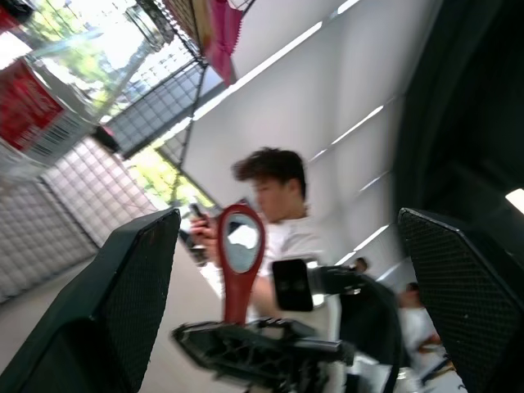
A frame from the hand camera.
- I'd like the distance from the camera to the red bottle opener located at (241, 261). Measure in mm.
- About 207 millimetres
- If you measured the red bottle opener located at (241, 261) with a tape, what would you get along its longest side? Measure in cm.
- About 7.6 centimetres
